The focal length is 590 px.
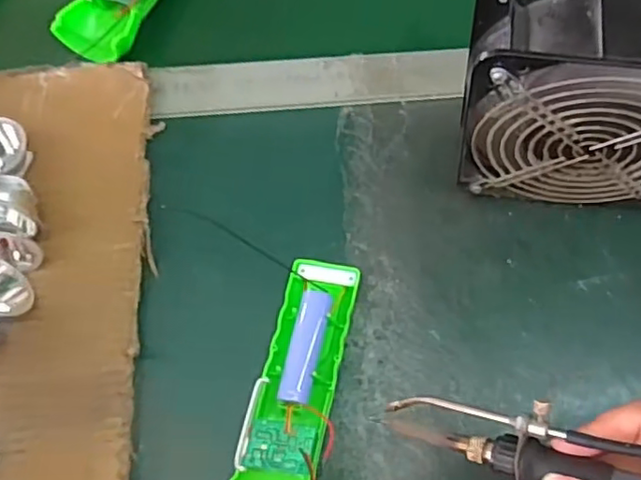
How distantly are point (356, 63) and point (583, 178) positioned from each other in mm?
195

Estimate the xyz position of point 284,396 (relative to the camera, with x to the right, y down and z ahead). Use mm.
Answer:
(-17, 87, 342)

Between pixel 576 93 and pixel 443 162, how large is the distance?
0.144 metres

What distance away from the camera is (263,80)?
0.463 m

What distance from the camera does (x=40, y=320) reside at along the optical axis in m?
0.407

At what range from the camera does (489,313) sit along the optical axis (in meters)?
0.371

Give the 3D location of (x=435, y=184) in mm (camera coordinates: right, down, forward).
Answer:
(82, -39, 408)

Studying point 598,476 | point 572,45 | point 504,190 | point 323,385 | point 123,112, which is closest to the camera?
point 598,476

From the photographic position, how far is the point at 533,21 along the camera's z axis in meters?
0.287

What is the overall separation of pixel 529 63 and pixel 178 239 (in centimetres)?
25.2

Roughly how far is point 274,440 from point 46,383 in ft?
0.466

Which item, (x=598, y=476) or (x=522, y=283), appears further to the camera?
(x=522, y=283)

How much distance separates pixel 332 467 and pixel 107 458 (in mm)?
125

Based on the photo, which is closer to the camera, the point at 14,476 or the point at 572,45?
the point at 572,45

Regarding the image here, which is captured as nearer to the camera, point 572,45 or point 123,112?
point 572,45

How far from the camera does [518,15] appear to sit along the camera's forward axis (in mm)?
295

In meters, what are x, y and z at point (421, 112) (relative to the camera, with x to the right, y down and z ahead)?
(0.076, -0.093, 0.429)

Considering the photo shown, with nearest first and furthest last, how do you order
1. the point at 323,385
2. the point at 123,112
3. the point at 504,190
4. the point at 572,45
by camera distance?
1. the point at 572,45
2. the point at 323,385
3. the point at 504,190
4. the point at 123,112

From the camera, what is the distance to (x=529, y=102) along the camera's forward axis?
0.948ft

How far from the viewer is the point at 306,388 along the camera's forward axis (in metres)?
0.345

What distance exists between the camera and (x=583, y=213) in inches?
15.10

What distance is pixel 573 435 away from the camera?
0.231 metres

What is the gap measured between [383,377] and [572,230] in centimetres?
16.3
